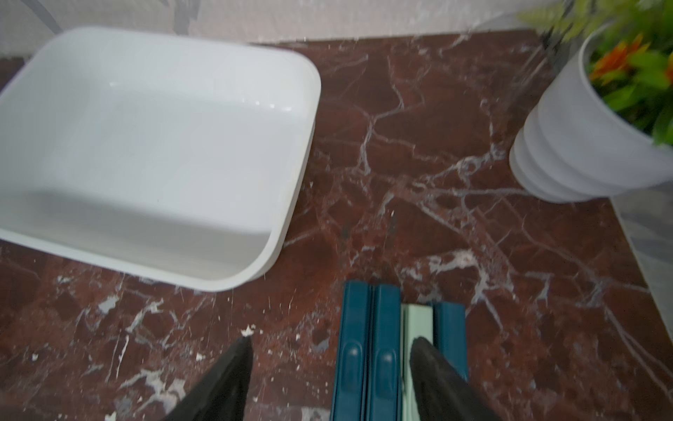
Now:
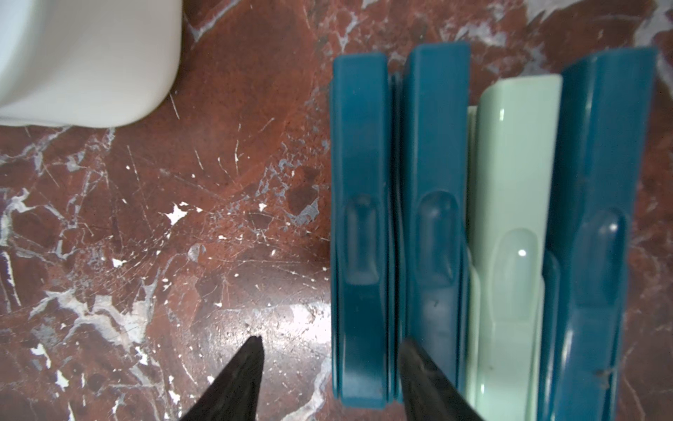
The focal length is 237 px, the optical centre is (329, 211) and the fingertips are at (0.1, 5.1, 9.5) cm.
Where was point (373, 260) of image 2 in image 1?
[356, 380]
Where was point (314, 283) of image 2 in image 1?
[318, 394]
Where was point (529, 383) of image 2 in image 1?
out of view
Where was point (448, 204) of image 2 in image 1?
[392, 355]
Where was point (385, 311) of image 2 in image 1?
[359, 415]
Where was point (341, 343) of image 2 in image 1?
out of view
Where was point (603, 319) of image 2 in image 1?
out of view
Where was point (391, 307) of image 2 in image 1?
[362, 413]
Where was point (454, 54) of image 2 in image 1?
[394, 291]
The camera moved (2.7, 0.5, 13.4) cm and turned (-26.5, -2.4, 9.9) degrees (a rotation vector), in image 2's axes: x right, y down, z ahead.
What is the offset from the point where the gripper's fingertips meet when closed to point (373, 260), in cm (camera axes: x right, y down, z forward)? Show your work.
Match in image 1: (356, 380)
Lens distortion: small, but non-square pixels can throw off triangulation
Depth ≈ 9.3 cm
Right of the camera = (x − centre x) × depth / focal length = (373 − 329) × 9.3 / 237 = 1.7 cm
Down from the camera = (y − centre y) × depth / focal length = (260 − 211) × 9.3 / 237 = 1.9 cm
From the fingertips = (right, down, depth) − fingertips = (1.7, 1.9, 9.3) − (0.1, 5.1, 9.5) = (1.6, -3.2, -0.2) cm
Between the fingers? no
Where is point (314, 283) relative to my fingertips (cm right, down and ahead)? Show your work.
Match in image 1: (318, 394)
Lens distortion: small
With the camera's turn undone = (318, 394) rotated by (26.5, 2.4, -9.9) degrees = (346, 257)
Disparity in x = 346 − 314 = 32 px
Pixels from centre = 346 − 329 = 17 px
Depth = (focal length × move right − pixels from centre × move ahead) / disparity = (237 × 2.7 − 17 × 13.4) / 32 = (639.9 − 227.8) / 32 = 412.1 / 32 = 12.9 cm
Right of the camera ≈ -0.8 cm
Down from the camera ≈ 3.7 cm
From the fingertips = (right, down, depth) − fingertips = (-0.8, 3.7, 12.9) − (0.1, 5.1, 9.5) = (-0.9, -1.4, 3.4) cm
Between the fingers? no
